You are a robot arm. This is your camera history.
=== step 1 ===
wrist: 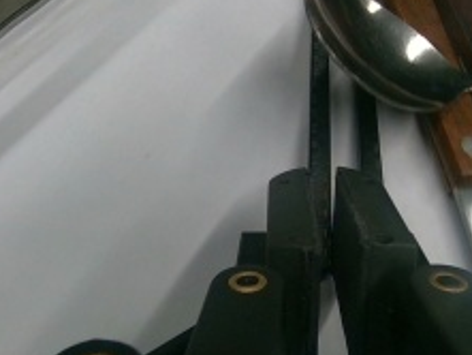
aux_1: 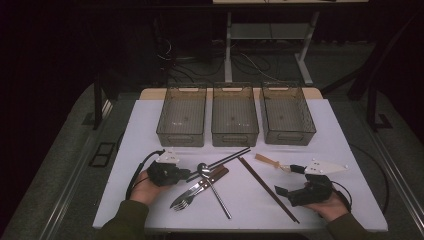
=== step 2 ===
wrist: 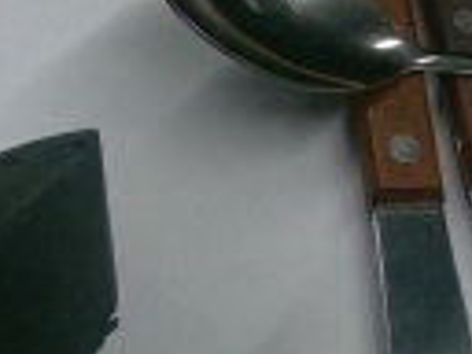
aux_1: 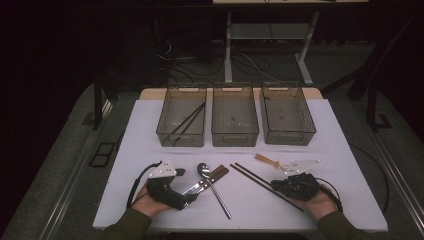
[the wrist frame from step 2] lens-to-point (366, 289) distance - 13.8 centimeters
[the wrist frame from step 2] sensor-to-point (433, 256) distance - 13.3 centimeters
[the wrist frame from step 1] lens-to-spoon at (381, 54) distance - 11.0 centimeters
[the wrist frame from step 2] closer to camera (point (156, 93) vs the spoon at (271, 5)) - The spoon at (271, 5)
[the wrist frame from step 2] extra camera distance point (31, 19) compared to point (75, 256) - 9.2 centimeters
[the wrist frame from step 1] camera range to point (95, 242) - 11.7 centimeters
